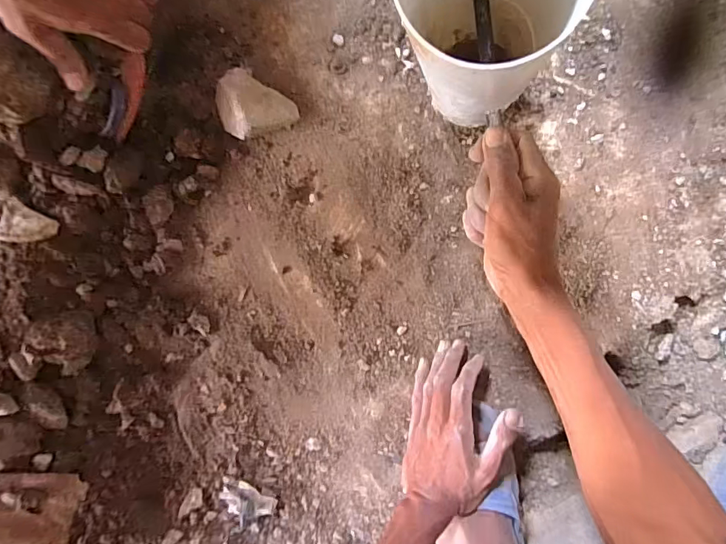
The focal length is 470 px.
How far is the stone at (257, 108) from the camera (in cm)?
50.8
